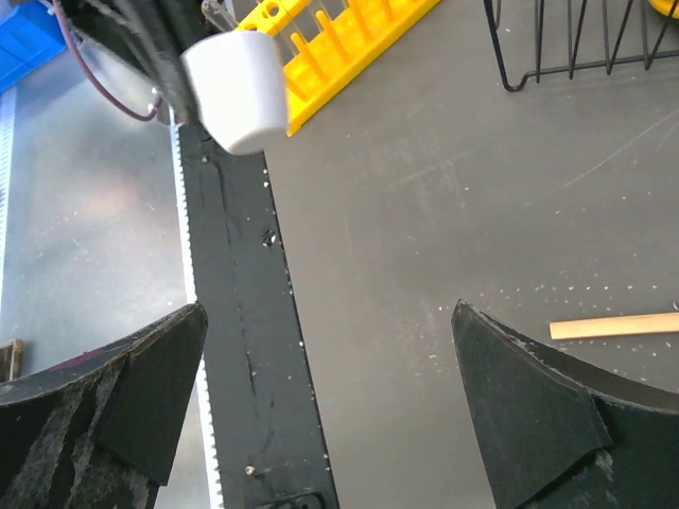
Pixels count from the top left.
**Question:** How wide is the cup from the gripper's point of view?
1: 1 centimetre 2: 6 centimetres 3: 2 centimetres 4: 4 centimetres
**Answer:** 4

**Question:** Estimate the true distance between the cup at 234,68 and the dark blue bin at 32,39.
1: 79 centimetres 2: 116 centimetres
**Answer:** 1

